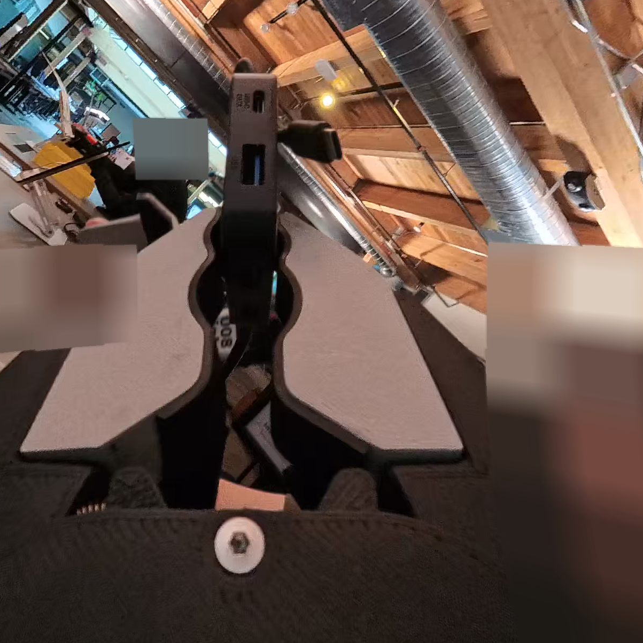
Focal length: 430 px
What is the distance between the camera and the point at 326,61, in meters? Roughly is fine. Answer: roughly 4.0 m
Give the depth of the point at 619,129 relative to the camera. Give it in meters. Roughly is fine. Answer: roughly 2.7 m
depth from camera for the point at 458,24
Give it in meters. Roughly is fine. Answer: roughly 2.7 m
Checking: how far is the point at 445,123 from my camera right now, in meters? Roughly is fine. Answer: roughly 2.9 m
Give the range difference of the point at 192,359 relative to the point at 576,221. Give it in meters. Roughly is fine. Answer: roughly -3.9 m
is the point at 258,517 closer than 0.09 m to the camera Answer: yes
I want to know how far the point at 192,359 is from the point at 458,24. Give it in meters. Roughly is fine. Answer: roughly 3.4 m
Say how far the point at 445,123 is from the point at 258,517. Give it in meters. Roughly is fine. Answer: roughly 3.2 m
